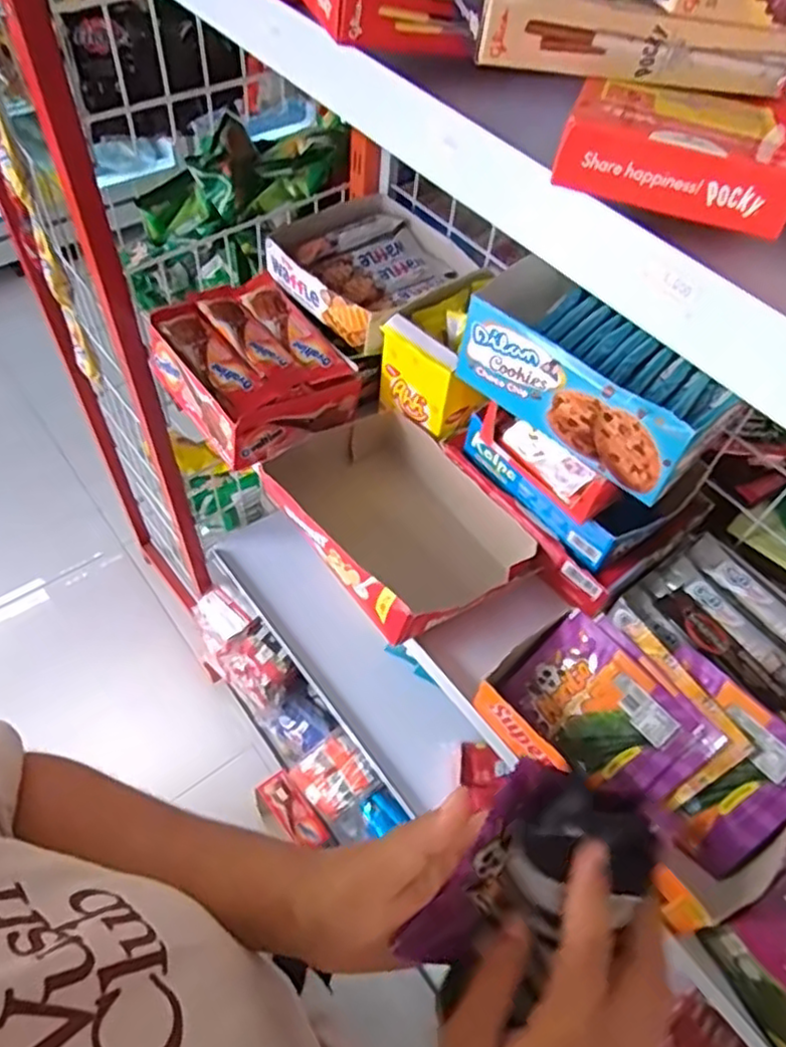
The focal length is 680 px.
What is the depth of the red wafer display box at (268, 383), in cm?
69.0
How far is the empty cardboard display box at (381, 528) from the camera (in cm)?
61.7
